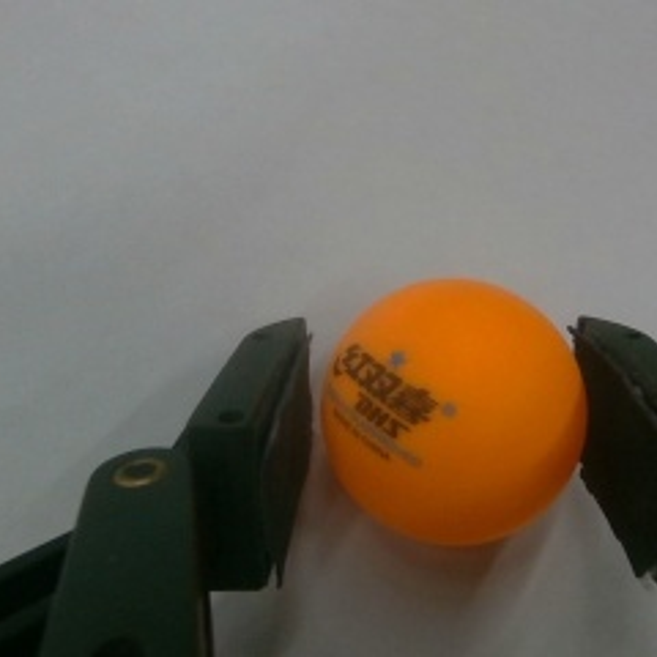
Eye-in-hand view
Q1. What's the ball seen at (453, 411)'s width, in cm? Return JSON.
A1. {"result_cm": 3.3}

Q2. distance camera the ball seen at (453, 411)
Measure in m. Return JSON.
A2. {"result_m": 0.066}

